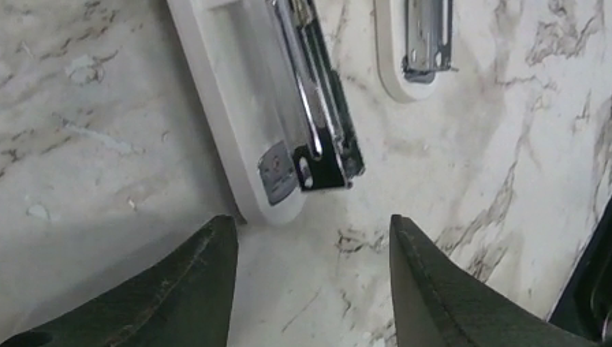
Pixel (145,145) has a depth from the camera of 15.5 centimetres.
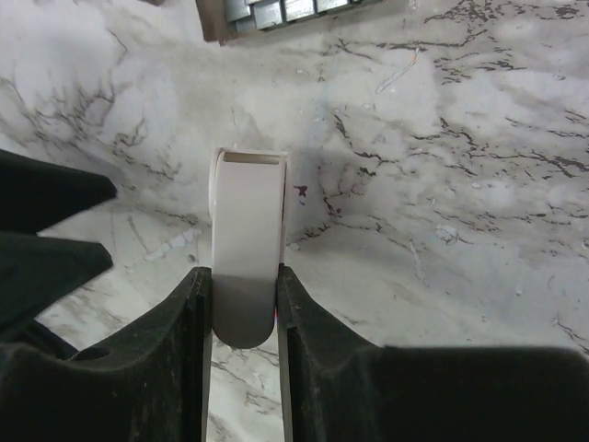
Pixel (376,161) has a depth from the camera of 16.2 centimetres.
